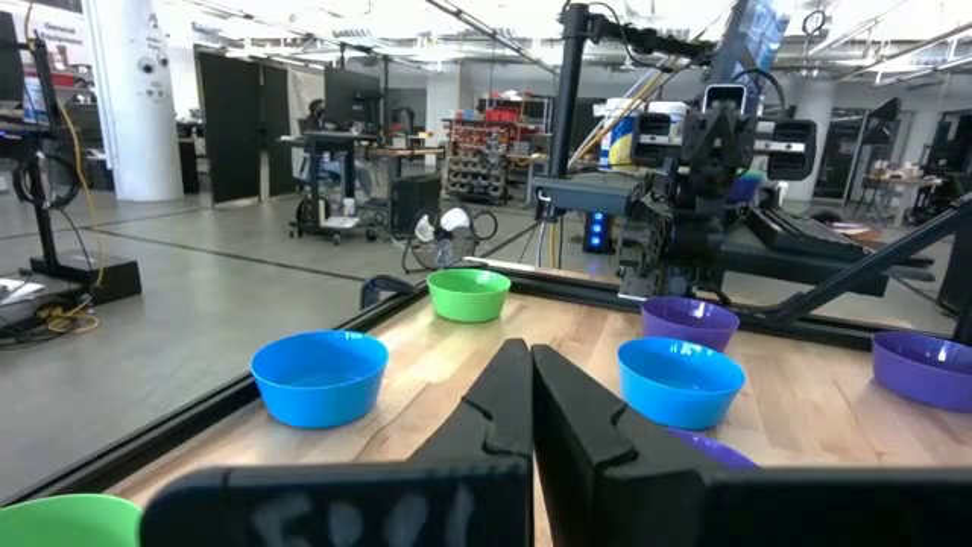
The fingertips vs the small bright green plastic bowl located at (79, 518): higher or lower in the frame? higher
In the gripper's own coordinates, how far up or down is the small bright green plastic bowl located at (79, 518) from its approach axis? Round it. 15 centimeters down
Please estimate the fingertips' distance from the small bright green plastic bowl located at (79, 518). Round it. 29 centimeters
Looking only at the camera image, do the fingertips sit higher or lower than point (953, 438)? higher
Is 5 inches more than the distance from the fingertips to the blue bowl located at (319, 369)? nope
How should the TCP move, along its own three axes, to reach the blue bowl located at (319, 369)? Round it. 15 centimeters left; 16 centimeters down; 26 centimeters forward
